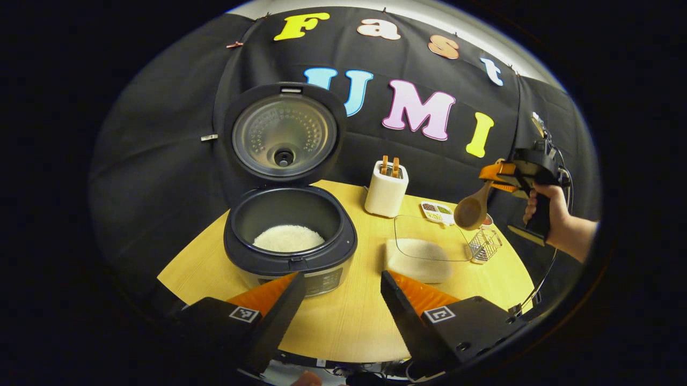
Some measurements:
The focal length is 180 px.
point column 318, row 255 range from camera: 9 inches
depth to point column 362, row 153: 32 inches
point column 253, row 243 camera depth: 12 inches
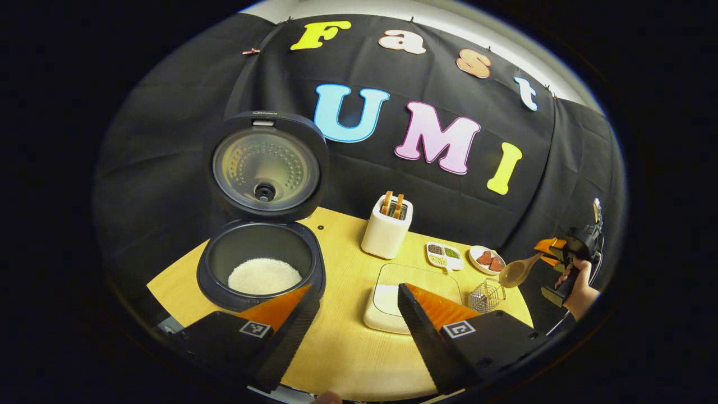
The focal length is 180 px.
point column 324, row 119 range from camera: 28 inches
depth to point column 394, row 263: 21 inches
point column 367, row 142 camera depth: 29 inches
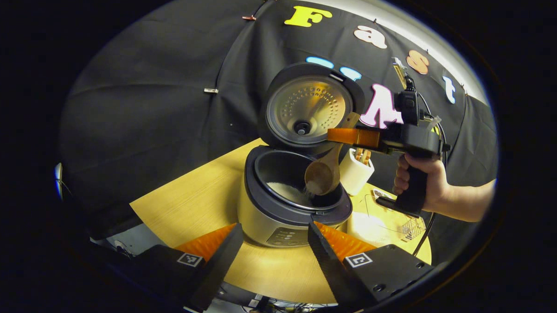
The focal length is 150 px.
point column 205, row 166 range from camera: 17 inches
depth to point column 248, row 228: 9 inches
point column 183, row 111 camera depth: 25 inches
